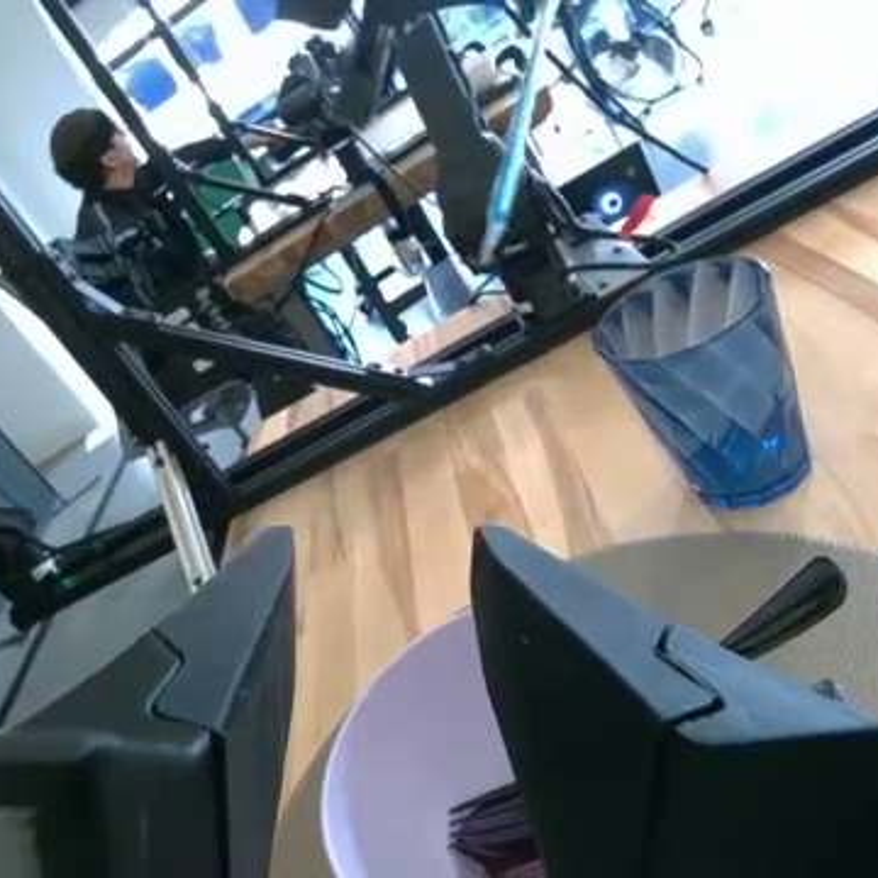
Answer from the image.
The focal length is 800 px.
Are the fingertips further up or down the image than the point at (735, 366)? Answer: down
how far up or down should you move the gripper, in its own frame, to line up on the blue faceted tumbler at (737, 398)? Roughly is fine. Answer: down 6 centimeters
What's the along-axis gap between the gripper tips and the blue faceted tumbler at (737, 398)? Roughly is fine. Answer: 27 centimeters
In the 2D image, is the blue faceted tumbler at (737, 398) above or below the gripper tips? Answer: above
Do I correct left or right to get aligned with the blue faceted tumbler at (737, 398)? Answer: right
